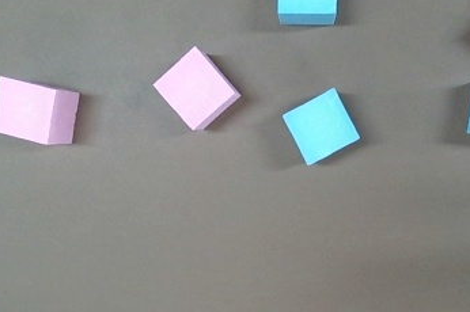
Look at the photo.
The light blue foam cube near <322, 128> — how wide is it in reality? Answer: about 6.0 cm
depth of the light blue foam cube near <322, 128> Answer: about 54.5 cm
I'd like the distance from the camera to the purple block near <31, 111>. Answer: about 55.7 cm
